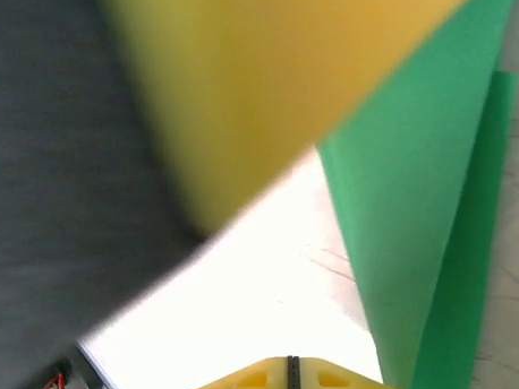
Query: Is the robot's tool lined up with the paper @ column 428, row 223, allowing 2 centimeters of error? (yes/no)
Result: no
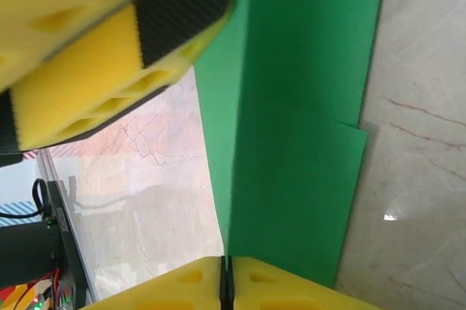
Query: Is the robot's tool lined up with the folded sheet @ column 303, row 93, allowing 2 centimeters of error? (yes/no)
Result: no
